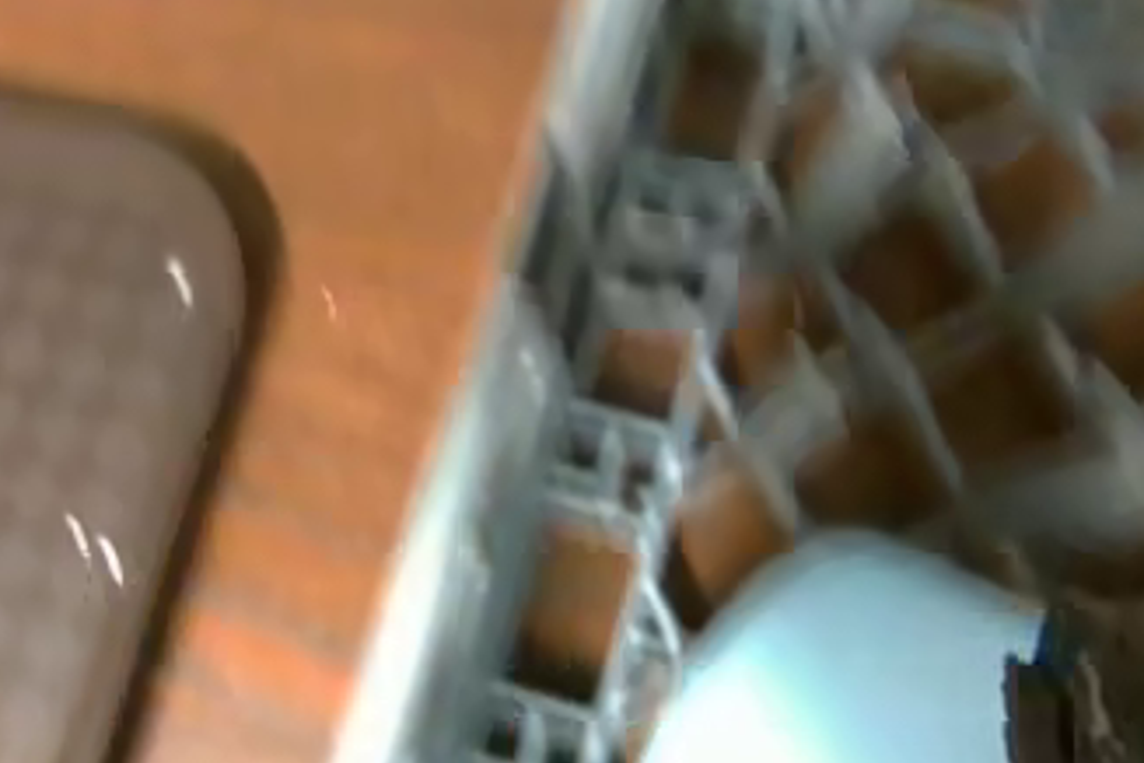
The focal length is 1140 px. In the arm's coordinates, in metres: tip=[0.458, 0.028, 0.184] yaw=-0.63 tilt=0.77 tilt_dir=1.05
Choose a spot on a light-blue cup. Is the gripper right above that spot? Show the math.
Light-blue cup: pixel (844, 743)
Where the gripper would land: (532, 687)
Gap right in the image ≈ 0.048 m
Gap up in the image ≈ -0.007 m
Image right, in the arm's axes = (cos(yaw), sin(yaw)) = (cos(-0.63), sin(-0.63)) = (0.808, -0.589)
Image up, in the arm's axes = (-sin(yaw), cos(yaw)) = (0.589, 0.808)
Move = gap right * image right + gap up * image up = 0.048 * (0.808, -0.589) + (-0.007) * (0.589, 0.808) = (0.035, -0.034) m
Target = tip + move = (0.458, 0.028) + (0.035, -0.034) = (0.493, -0.006) m
Distance to move = sqrt(0.035^2 + (-0.034)^2) = 0.049 m
Lined up (within 0.02 m)? 0.049 >= 0.02, so no
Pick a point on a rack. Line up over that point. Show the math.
Rack: pixel (984, 183)
Where the gripper would land: (532, 687)
Gap right in the image ≈ 0.115 m
Gap up in the image ≈ 0.119 m
Image right, in the arm's axes = (cos(yaw), sin(yaw)) = (cos(-0.63), sin(-0.63)) = (0.808, -0.589)
Image up, in the arm's axes = (-sin(yaw), cos(yaw)) = (0.589, 0.808)
Move = gap right * image right + gap up * image up = 0.115 * (0.808, -0.589) + 0.119 * (0.589, 0.808) = (0.163, 0.028) m
Target = tip + move = (0.458, 0.028) + (0.163, 0.028) = (0.621, 0.056) m
Distance to move = sqrt(0.163^2 + 0.028^2) = 0.165 m
Lined up before moving (within 0.02 m)? 0.165 >= 0.02, so no
